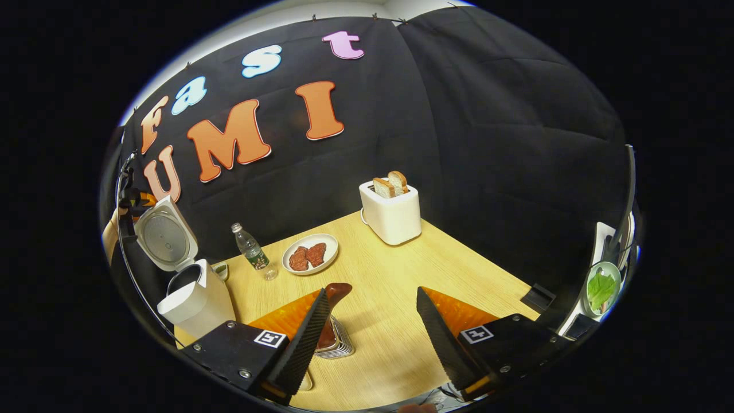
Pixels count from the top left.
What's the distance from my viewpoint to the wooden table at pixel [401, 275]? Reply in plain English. The wooden table at pixel [401, 275] sits 0.422 m from the camera.
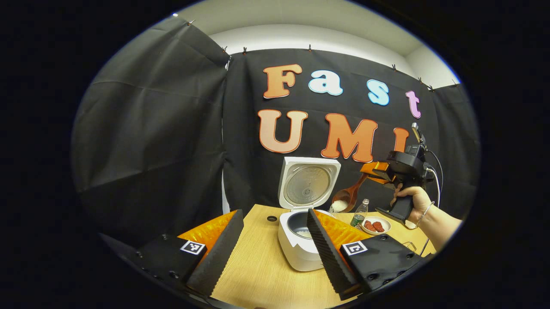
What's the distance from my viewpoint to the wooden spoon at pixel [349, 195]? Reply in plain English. The wooden spoon at pixel [349, 195] sits 0.368 m from the camera.
